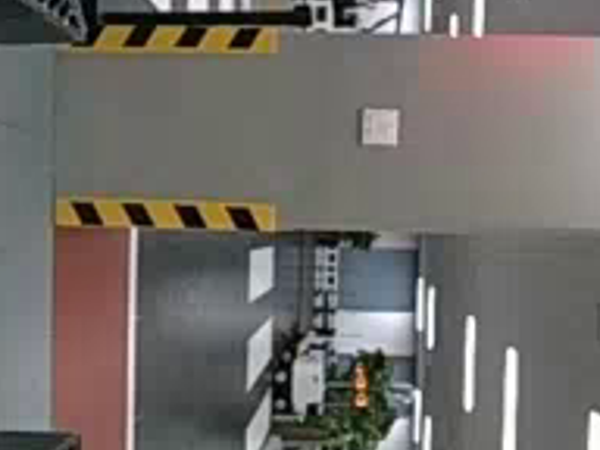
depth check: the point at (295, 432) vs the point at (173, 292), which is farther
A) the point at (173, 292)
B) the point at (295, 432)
B
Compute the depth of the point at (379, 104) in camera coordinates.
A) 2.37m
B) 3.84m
A
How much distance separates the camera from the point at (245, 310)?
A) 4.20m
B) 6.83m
B
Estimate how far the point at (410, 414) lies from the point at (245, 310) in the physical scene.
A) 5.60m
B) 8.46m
A
